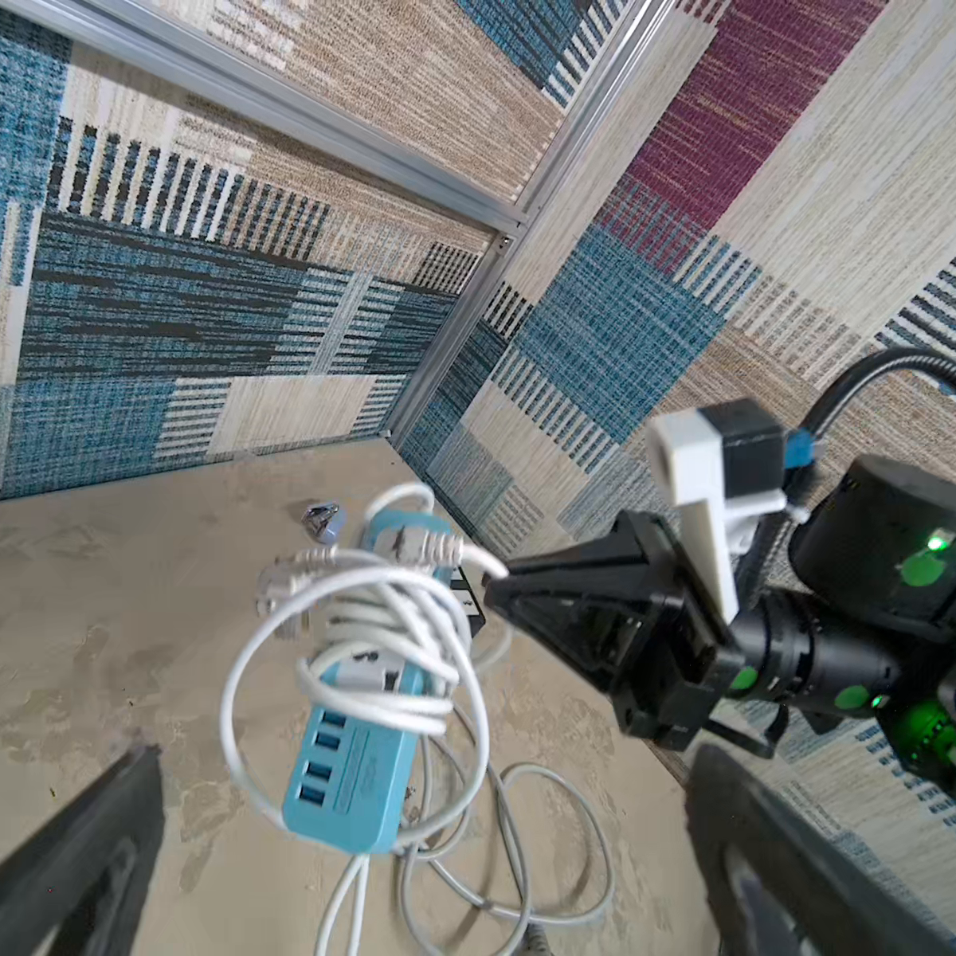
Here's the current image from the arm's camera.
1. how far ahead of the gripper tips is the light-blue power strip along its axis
About 0.078 metres.
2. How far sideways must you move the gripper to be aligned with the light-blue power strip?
0.035 metres to the left.
